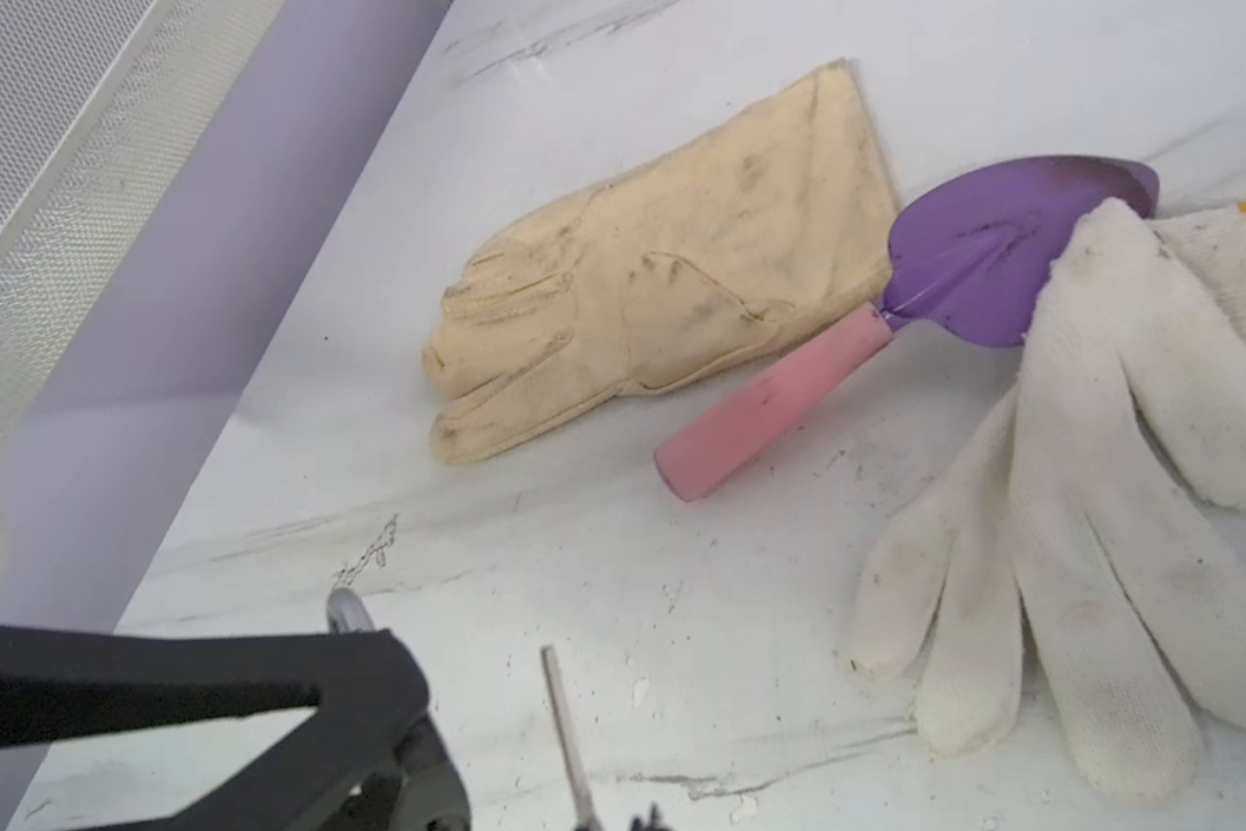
Which should a helper touch first if told to work through the objects from right to left in this photo, the white knitted glove @ column 1054, row 527 or the yellow leather glove @ column 684, row 268? Answer in JSON.
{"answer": "the white knitted glove"}

If the purple trowel must leave the photo by the nearest side, which way does it travel, left or right? Answer in JSON.
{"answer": "right"}

If a photographer sorted just the yellow leather glove @ column 684, row 268 and the white knitted glove @ column 1054, row 527 into near and far layers, would the white knitted glove @ column 1054, row 527 go in the background or the foreground? Answer in JSON.
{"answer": "the foreground"}

In a depth visualization where nearer surfaces are drawn brighter, which would appear darker, the white knitted glove @ column 1054, row 527 or the yellow leather glove @ column 684, row 268? Answer in JSON.
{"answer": "the yellow leather glove"}

If your gaze crosses the photo side to side and lands on the yellow leather glove @ column 684, row 268 later than the purple trowel, which edge is it heading toward, left or right? Answer in JSON.
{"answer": "left"}

If the items were listed from top to bottom as they appear in the image, would the purple trowel come after the white knitted glove @ column 1054, row 527? Answer in JSON.
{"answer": "no"}

